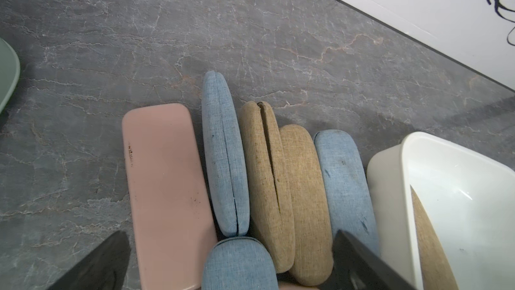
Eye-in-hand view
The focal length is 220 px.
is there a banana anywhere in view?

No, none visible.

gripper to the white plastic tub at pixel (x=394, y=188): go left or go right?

Right.

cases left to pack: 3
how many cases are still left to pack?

There are 3 cases left to pack.

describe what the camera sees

Several blue, tan and pink cases with rounded ends lie on a dark grey stone-look surface beside a white plastic tub, with dark gripper fingers at the bottom edge.

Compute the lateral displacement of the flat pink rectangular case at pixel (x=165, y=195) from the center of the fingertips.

6.1 centimeters to the left.

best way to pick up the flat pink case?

Grip it across its narrow sides.

